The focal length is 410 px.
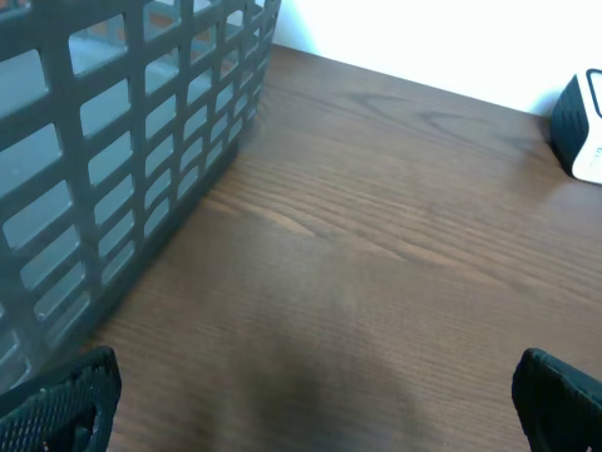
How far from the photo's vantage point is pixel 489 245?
0.339 m

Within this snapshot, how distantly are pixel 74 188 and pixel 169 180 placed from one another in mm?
86

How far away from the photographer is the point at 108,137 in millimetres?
152

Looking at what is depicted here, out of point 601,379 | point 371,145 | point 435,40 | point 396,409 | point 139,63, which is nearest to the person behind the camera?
point 139,63

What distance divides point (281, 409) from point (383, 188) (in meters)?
0.218

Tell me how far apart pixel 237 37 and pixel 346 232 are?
16.0cm

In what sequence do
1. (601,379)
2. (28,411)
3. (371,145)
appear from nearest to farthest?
(28,411) → (601,379) → (371,145)

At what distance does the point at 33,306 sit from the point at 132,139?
0.074 metres

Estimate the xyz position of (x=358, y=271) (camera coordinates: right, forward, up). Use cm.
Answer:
(4.2, 29.5, -3.3)

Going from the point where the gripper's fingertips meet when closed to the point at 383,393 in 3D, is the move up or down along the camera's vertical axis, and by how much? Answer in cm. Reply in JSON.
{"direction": "down", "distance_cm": 6.3}

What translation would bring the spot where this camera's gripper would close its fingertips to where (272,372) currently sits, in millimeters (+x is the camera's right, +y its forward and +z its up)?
(-18, 136, -49)

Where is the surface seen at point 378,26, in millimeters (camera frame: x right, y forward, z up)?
(100, 521, 257)

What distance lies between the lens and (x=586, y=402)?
7.0cm

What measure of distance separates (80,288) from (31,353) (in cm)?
3.1

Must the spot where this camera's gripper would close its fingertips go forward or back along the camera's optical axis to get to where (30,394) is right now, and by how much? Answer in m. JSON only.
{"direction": "back", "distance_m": 0.024}

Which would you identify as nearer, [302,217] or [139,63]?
[139,63]

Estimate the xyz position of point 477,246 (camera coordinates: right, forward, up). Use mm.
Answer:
(147, 335, -17)

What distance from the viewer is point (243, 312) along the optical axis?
10.07 inches

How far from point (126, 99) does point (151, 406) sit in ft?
0.487

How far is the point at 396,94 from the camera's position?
51.3cm

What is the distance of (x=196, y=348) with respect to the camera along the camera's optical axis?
23.4 centimetres

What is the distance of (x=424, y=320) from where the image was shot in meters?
0.273

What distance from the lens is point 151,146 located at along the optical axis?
187 millimetres

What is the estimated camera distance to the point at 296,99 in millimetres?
461

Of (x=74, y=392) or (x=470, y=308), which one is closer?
(x=74, y=392)

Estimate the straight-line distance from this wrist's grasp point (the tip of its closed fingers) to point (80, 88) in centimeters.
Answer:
10.9

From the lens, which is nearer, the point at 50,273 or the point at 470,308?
the point at 50,273
